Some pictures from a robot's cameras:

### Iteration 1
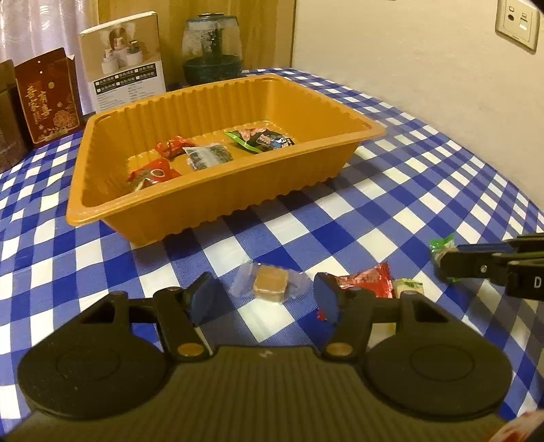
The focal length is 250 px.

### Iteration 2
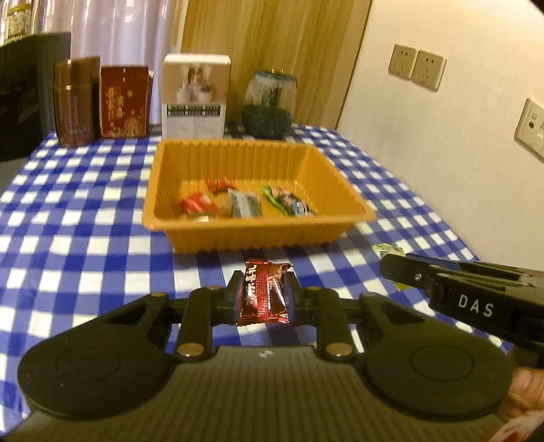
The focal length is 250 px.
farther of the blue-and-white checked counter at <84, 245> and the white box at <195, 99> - the white box
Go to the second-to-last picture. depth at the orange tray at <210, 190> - 17.6 centimetres
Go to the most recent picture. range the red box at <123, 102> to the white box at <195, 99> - 15.9 centimetres
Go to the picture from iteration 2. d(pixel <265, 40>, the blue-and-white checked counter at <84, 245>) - 60.6 centimetres
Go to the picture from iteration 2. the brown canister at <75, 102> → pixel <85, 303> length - 42.1 centimetres
